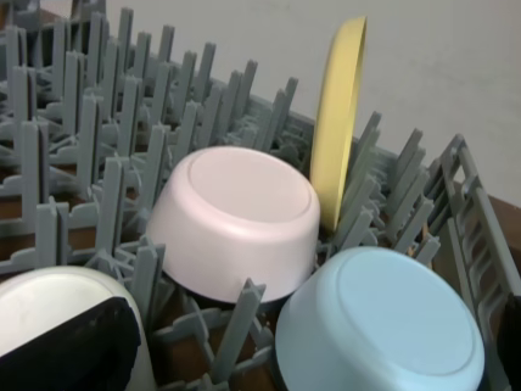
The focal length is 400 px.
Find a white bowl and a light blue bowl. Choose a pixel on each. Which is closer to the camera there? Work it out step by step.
White bowl: at (234, 221), depth ≈ 22.3 cm
Light blue bowl: at (377, 333), depth ≈ 19.1 cm
Comparison: 19.1 < 22.3
Closer to the camera: light blue bowl
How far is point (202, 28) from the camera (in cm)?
58.4
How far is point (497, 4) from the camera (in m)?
0.51
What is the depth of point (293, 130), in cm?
52.2
